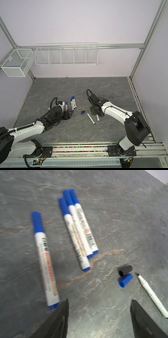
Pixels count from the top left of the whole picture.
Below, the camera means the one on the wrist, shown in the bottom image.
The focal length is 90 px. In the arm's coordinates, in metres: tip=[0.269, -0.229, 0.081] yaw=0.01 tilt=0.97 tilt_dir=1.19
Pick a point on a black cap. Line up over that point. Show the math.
Black cap: pixel (125, 270)
Going straight down, the gripper lands at: (75, 303)
Gap right in the picture ≈ 0.100 m
Gap up in the picture ≈ 0.057 m
Picture right, in the arm's axes = (cos(yaw), sin(yaw)) = (cos(0.01), sin(0.01)) = (1.000, 0.010)
Picture up, in the arm's axes = (-sin(yaw), cos(yaw)) = (-0.010, 1.000)
Move = gap right × picture right + gap up × picture up = 0.100 × (1.000, 0.010) + 0.057 × (-0.010, 1.000) = (0.099, 0.058) m
New position = tip + move = (0.269, -0.229) + (0.099, 0.058) = (0.368, -0.171) m
Length of the move = √(0.099² + 0.058²) = 0.115 m
Lined up before moving (within 0.02 m)? 0.115 ≥ 0.02, so no
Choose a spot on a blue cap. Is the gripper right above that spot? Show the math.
Blue cap: pixel (126, 280)
Going straight down, the gripper lands at: (75, 303)
Gap right in the picture ≈ 0.098 m
Gap up in the picture ≈ 0.036 m
Picture right, in the arm's axes = (cos(yaw), sin(yaw)) = (cos(0.01), sin(0.01)) = (1.000, 0.010)
Picture up, in the arm's axes = (-sin(yaw), cos(yaw)) = (-0.010, 1.000)
Move = gap right × picture right + gap up × picture up = 0.098 × (1.000, 0.010) + 0.036 × (-0.010, 1.000) = (0.098, 0.037) m
New position = tip + move = (0.269, -0.229) + (0.098, 0.037) = (0.367, -0.192) m
Length of the move = √(0.098² + 0.037²) = 0.105 m
Lined up (within 0.02 m)? 0.105 ≥ 0.02, so no
